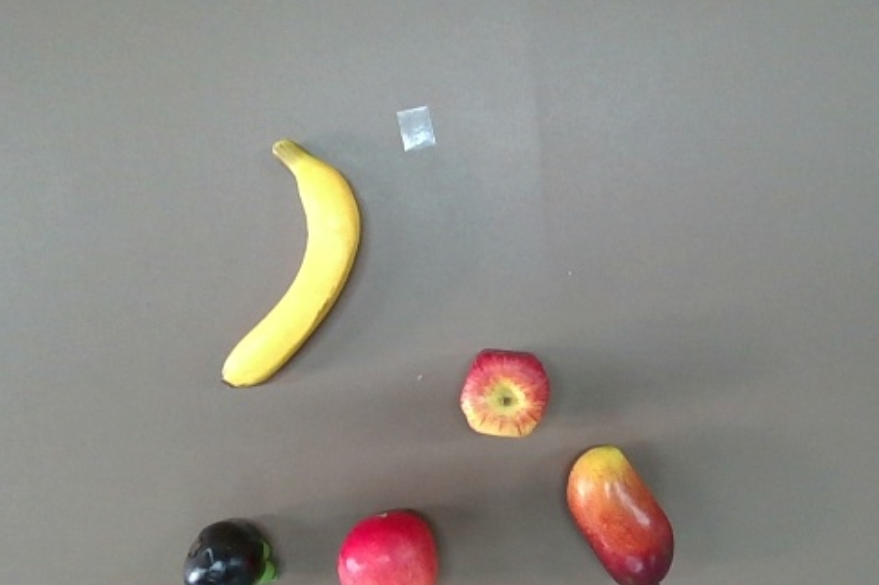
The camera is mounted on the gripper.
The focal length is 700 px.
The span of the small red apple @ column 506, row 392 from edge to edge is 6.1 cm.
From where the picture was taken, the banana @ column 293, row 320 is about 52.0 cm away.
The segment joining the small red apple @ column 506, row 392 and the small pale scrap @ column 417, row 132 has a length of 20.6 cm.
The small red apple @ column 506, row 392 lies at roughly 50.3 cm from the camera.
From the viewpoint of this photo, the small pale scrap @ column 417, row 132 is 52.5 cm away.
